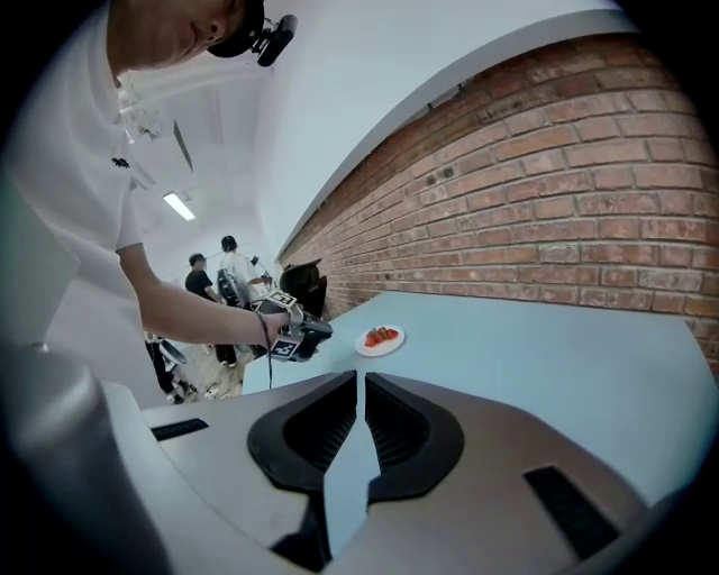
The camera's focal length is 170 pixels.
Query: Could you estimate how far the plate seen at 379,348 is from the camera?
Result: 45.9 cm
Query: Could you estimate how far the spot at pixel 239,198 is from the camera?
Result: 304.4 cm
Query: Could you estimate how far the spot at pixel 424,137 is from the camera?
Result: 44.9 cm
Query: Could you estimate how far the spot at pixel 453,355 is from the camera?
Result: 35.2 cm
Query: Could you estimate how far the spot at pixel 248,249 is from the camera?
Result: 360.0 cm
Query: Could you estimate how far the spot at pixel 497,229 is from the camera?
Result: 41.2 cm
